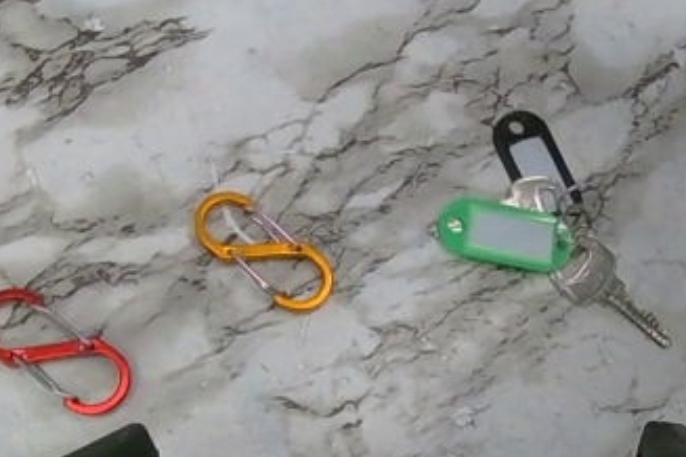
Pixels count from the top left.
<question>If a divider is placed between the green key at (498, 233) and the orange clip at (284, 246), on which side of it in the image does the orange clip end up, left or right?</question>
<answer>left</answer>
<question>Cropping steadily from the right border, which object starts losing pixels first: the orange clip or the green key at (498, 233)?</question>
<answer>the green key</answer>
